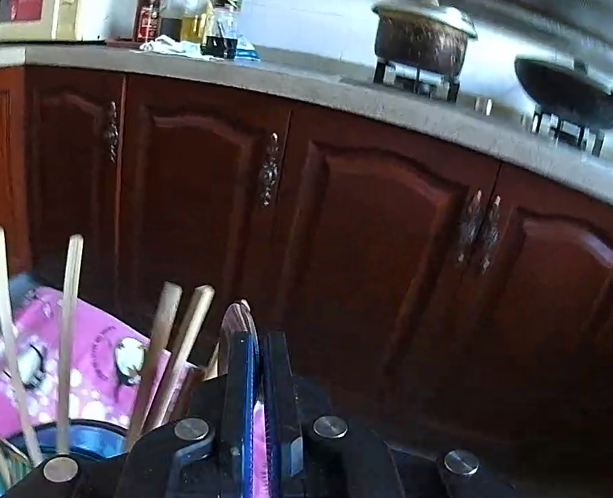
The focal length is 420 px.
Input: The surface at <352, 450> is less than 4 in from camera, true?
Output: Yes
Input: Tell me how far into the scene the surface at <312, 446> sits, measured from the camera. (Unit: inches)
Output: 3.0
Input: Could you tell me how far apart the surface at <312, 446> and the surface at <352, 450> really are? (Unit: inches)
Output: 0.4
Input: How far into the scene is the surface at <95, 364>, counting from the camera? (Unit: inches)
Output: 13.1
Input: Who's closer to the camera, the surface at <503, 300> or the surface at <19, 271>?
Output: surface at <503, 300>
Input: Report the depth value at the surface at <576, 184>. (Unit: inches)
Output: 25.2
